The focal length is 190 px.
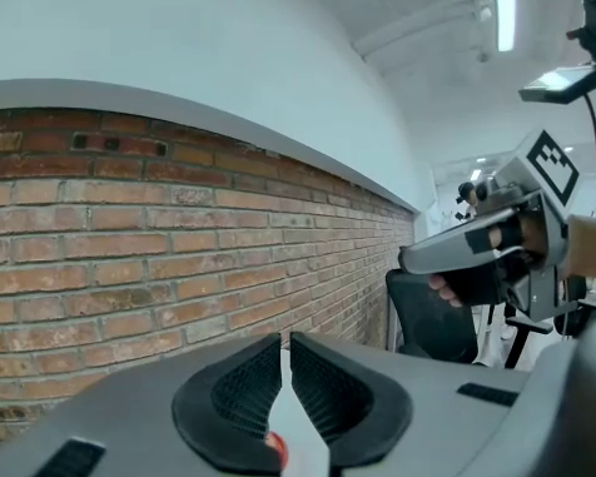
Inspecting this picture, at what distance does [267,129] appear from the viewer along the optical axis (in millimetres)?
453

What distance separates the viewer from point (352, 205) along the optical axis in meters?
1.053

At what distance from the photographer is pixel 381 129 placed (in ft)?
4.191

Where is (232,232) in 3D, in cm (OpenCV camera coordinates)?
(-18.2, -1.8, 50.3)

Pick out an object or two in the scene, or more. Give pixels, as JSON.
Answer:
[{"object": "apple", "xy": [276, 446]}]

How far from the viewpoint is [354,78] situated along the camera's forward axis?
3.433ft

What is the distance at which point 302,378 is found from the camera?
8.7 centimetres

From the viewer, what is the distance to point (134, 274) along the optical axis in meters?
0.317

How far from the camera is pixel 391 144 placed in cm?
144.6

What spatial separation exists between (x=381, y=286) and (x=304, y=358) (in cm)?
142.4

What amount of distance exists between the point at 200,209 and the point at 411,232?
2.634m

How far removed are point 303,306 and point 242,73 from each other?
768 mm

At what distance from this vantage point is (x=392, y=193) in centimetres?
127.1

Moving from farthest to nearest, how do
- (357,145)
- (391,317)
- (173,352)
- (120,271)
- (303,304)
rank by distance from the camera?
(391,317) > (357,145) > (303,304) > (173,352) > (120,271)

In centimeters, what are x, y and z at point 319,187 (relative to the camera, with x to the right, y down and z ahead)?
(9.8, -23.0, 82.9)

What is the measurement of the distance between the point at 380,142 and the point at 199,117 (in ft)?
3.972

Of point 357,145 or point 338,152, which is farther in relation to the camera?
point 357,145

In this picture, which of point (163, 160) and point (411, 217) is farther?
point (411, 217)
